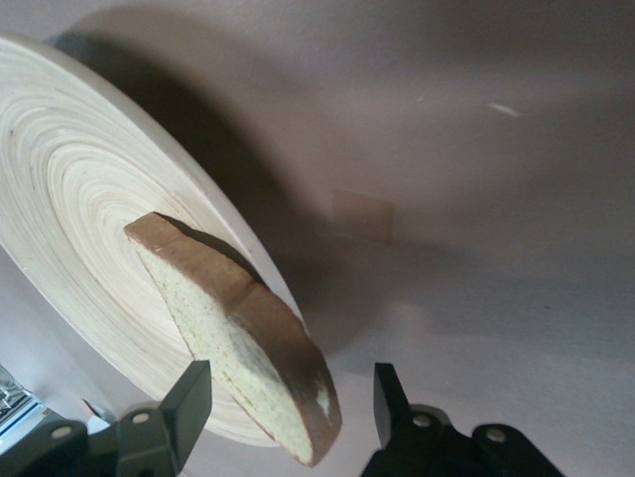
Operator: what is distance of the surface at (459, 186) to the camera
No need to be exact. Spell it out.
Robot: Fourteen centimetres
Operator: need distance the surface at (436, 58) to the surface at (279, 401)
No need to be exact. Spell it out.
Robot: Fifteen centimetres
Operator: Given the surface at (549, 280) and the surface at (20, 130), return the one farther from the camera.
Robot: The surface at (20, 130)
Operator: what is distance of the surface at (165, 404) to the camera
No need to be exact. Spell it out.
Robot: Twelve centimetres
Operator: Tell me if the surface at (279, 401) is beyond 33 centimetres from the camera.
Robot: Nope
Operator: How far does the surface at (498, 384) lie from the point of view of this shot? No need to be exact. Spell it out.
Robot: Nineteen centimetres
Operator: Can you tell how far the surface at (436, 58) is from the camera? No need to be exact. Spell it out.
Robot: Twelve centimetres
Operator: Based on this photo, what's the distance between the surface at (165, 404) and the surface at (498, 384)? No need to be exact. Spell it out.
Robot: Fifteen centimetres
